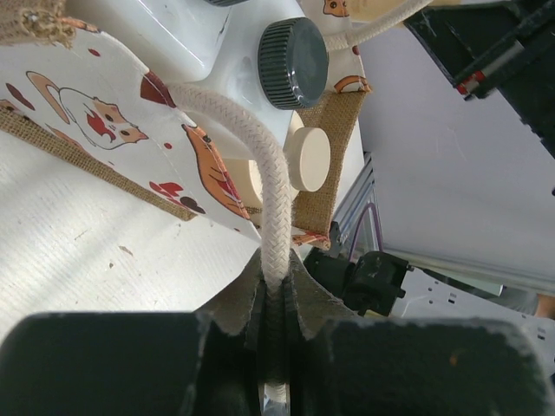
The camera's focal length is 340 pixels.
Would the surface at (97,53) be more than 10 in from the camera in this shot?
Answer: no
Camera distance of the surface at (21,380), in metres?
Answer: around 0.031 m
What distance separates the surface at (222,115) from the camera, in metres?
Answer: around 0.115 m
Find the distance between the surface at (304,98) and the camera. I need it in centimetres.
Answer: around 14.1 cm
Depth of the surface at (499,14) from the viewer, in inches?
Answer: around 9.9 in
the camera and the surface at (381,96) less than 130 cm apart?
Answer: yes
